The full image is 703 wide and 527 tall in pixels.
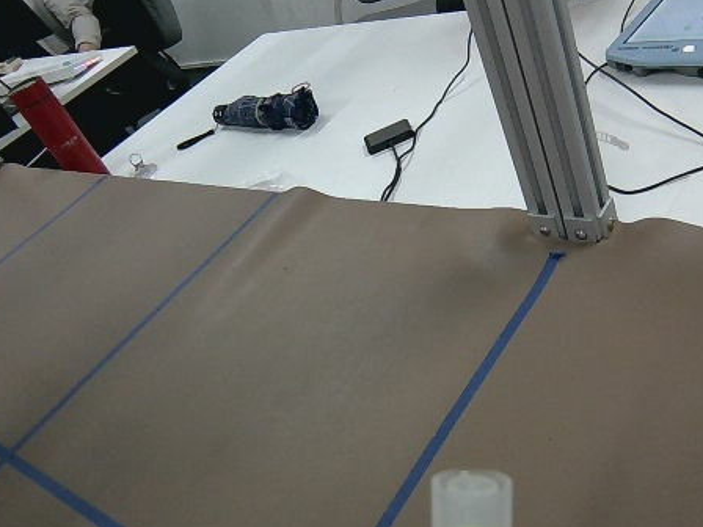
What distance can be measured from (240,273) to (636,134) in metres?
0.499

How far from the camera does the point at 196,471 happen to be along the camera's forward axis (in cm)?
57.2

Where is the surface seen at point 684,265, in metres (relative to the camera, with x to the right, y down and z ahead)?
(0.248, 0.001, 0.522)

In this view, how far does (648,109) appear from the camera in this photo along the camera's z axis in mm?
892

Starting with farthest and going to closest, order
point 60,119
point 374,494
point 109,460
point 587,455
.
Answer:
1. point 60,119
2. point 109,460
3. point 374,494
4. point 587,455

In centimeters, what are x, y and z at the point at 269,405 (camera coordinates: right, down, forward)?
(-6.7, 11.6, 59.5)

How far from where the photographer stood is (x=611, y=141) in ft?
2.860

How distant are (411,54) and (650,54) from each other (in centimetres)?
49.9

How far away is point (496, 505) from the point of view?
130 mm

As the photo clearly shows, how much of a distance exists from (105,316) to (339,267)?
288 millimetres

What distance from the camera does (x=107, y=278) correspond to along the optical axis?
2.920 feet

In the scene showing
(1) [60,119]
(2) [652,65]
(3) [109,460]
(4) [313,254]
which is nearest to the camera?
(3) [109,460]

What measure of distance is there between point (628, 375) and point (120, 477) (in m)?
0.410

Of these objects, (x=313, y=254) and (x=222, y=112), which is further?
(x=222, y=112)

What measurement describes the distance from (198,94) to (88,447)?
112.4cm

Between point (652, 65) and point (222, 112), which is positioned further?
point (222, 112)

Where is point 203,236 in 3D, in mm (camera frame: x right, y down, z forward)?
(-174, -32, 875)

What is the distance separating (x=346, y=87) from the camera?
1342mm

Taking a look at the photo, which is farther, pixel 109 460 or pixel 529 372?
pixel 109 460

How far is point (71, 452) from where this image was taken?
25.82 inches

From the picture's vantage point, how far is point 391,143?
42.96 inches

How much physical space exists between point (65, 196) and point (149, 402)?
1.968 ft

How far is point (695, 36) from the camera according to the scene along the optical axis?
3.028ft
